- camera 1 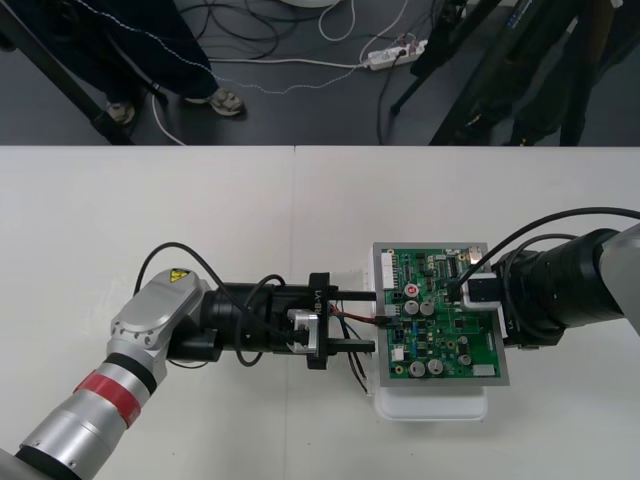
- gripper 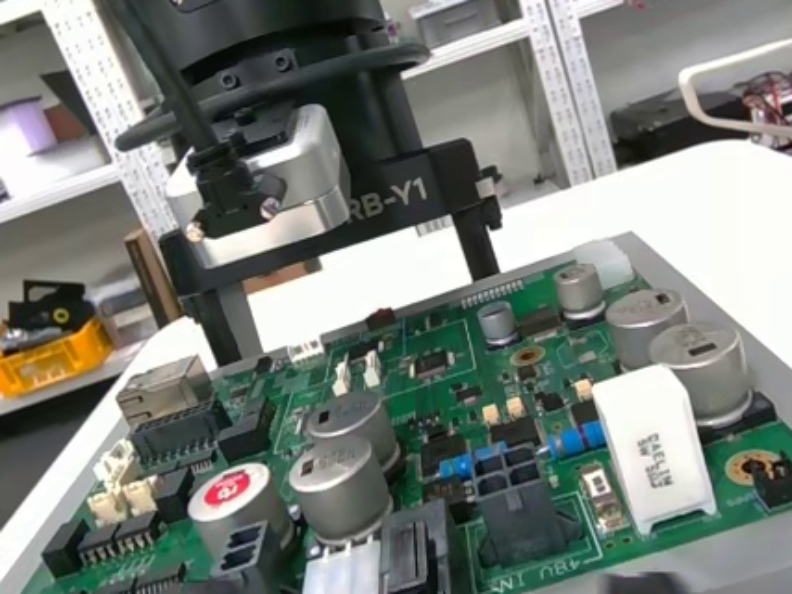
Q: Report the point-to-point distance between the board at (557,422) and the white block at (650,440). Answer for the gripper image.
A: My estimate is 5.1 cm.
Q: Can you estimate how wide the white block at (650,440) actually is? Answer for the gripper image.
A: The white block at (650,440): about 1.6 cm.
